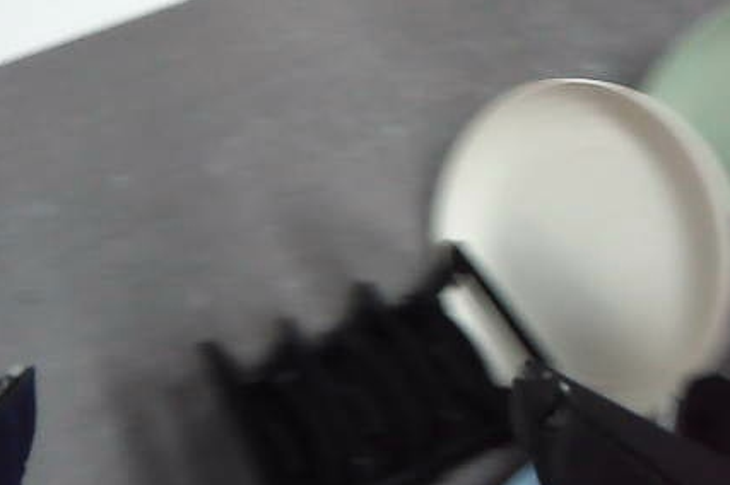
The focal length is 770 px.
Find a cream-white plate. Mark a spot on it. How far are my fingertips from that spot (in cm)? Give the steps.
Where the fingertips would meet: at (277, 389), depth ≈ 13.3 cm
Cream-white plate: at (599, 239), depth ≈ 46.2 cm
Forward = object depth - fingertip depth = 46.2 - 13.3 = 32.9 cm
Right of the fingertips ≈ 19.0 cm
Down from the fingertips ≈ -2.3 cm
Straight-line distance = sqrt(forward^2 + right^2 + down^2) = sqrt(32.9^2 + 19.0^2 + (-2.3)^2) = 38.1 cm
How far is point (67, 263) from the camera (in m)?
0.618
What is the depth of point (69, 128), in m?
0.705
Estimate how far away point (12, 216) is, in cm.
65.2
